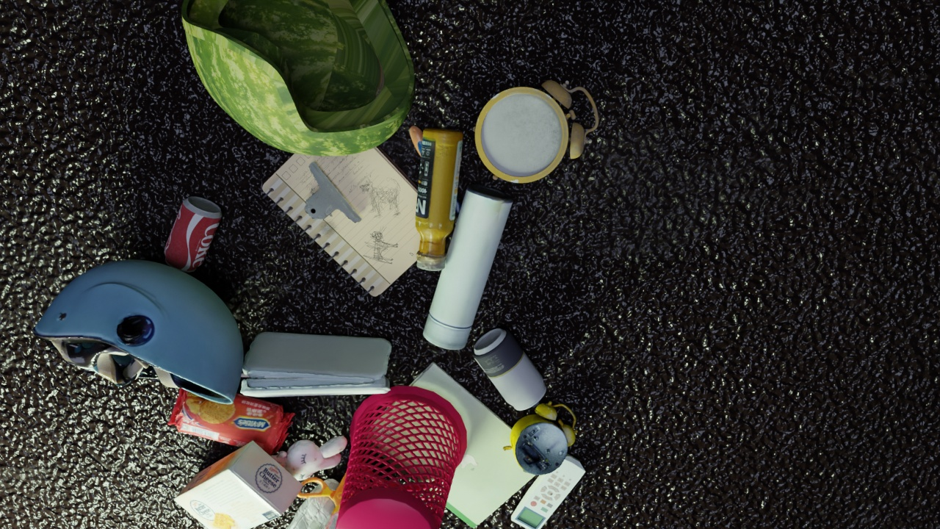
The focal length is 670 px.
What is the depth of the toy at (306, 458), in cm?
102.6
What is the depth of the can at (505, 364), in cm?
99.2
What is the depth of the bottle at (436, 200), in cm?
90.0
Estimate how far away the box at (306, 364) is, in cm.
97.6
